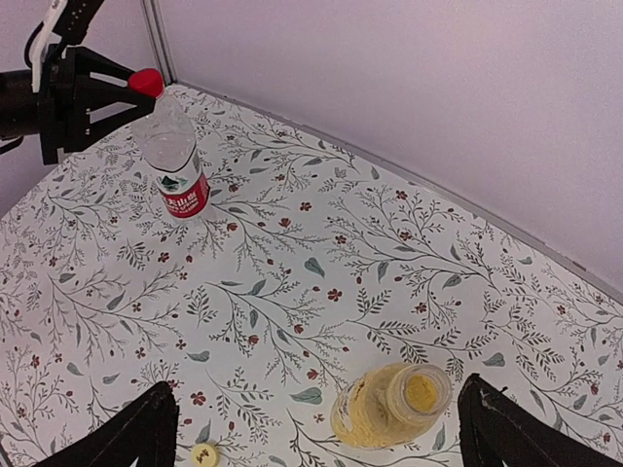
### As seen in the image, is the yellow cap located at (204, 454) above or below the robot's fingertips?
below

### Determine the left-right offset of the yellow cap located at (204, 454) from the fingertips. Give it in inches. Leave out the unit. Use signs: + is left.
+4.4

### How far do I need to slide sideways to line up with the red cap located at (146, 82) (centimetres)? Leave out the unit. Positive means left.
+14.6

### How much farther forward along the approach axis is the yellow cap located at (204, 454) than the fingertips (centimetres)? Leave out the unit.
8.9

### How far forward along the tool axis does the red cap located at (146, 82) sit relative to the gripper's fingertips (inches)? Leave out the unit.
8.5

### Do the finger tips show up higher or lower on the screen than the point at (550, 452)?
higher

